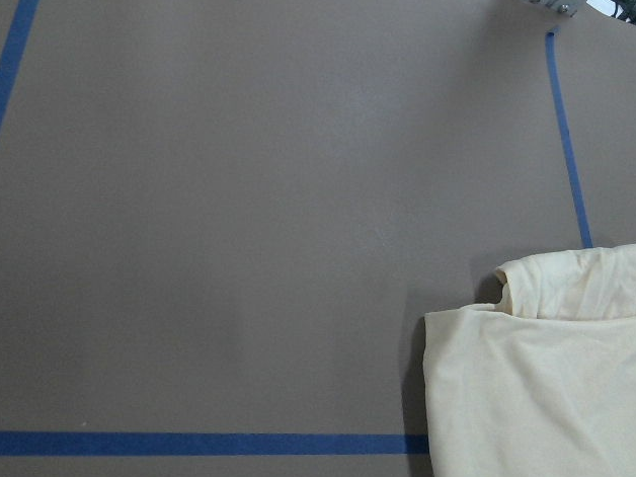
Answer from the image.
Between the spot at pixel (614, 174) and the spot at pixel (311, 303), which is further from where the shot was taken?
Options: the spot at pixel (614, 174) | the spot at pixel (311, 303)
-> the spot at pixel (614, 174)
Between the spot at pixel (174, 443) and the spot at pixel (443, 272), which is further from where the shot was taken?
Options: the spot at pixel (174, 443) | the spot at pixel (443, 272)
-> the spot at pixel (443, 272)
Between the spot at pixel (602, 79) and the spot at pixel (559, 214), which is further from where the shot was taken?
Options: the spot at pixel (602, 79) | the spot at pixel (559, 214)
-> the spot at pixel (602, 79)
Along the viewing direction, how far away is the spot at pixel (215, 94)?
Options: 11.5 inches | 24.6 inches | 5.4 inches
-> 11.5 inches
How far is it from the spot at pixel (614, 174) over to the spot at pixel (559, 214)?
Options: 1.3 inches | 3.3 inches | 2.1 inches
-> 3.3 inches
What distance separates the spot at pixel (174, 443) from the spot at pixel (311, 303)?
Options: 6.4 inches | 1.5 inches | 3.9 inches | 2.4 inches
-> 3.9 inches
